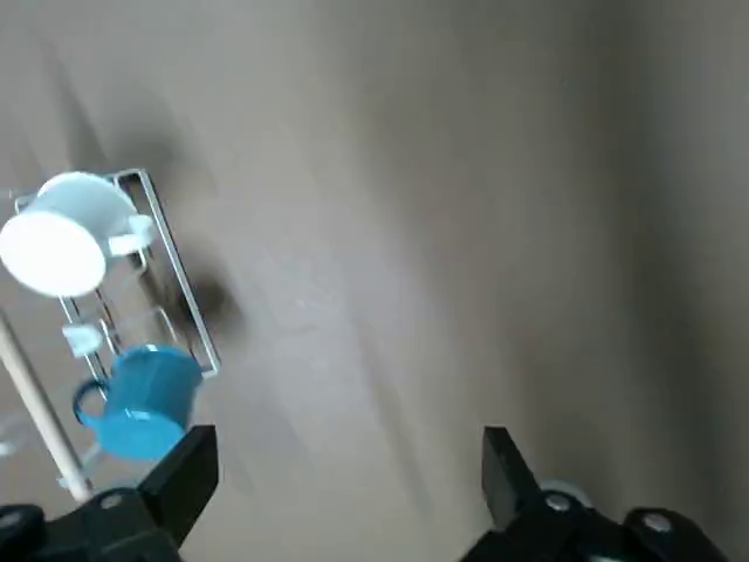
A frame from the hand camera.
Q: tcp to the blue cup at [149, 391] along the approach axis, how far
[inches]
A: roughly 7.6 inches
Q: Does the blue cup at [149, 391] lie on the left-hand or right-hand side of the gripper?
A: left
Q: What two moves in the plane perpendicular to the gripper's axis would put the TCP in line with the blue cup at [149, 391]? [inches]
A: left: 6.9 inches / down: 2.3 inches
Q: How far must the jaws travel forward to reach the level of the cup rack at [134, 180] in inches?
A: roughly 12.2 inches
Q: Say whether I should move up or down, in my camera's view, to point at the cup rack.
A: up
